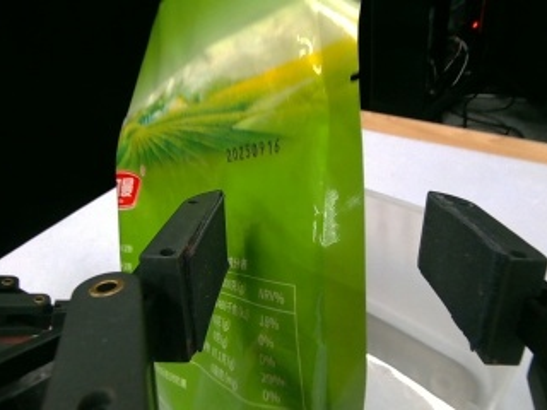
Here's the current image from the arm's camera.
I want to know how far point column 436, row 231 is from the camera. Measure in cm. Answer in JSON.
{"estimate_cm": 9}
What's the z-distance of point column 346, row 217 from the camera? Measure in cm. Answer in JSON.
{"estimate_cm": 9}
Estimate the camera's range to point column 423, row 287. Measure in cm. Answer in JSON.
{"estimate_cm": 20}
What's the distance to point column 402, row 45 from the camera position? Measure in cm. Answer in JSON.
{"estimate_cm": 128}
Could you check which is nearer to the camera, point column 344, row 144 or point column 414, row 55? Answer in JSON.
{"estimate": "point column 344, row 144"}
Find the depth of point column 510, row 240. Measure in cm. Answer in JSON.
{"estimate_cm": 7}
